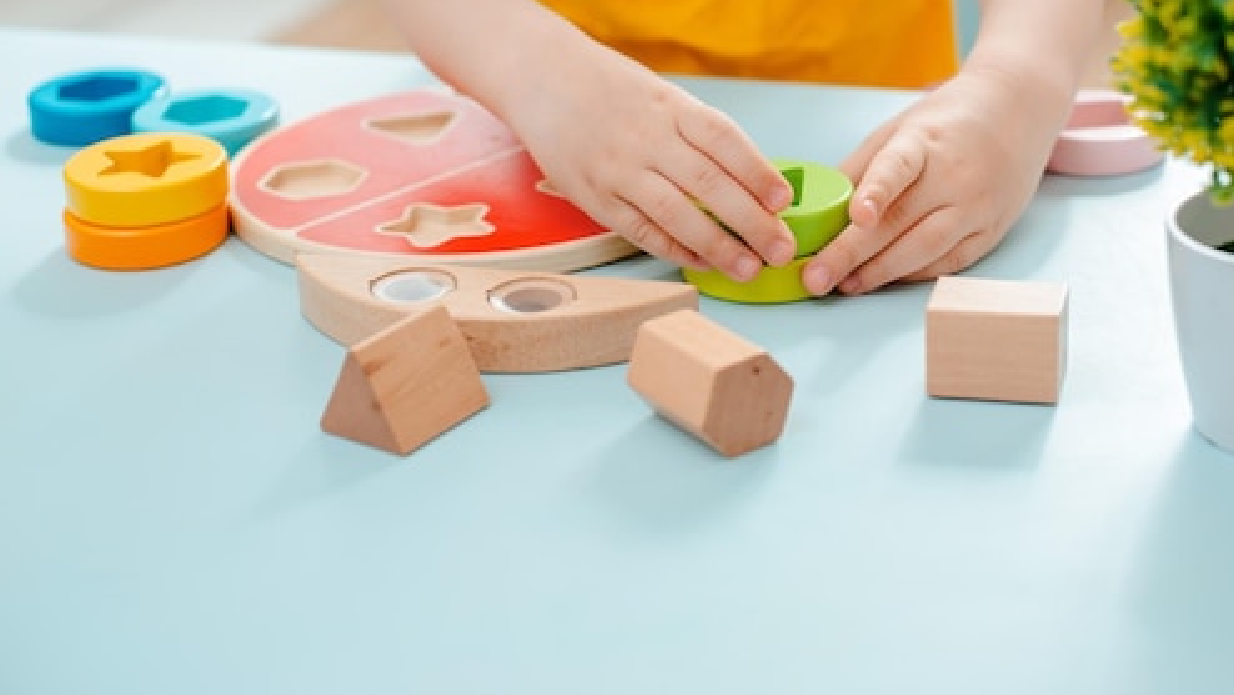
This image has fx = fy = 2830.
distance from the wooden shape sorter toy located at (x=410, y=191) to the yellow stacking ring located at (x=146, y=181) (m): 0.10
point-to-point distance the spot at (x=490, y=346)–the spot at (x=898, y=176) (m): 0.17
the wooden shape sorter toy located at (x=410, y=191) depth (from camera) (m): 1.12
viewer distance to the yellow stacking ring located at (x=146, y=181) (m): 1.09
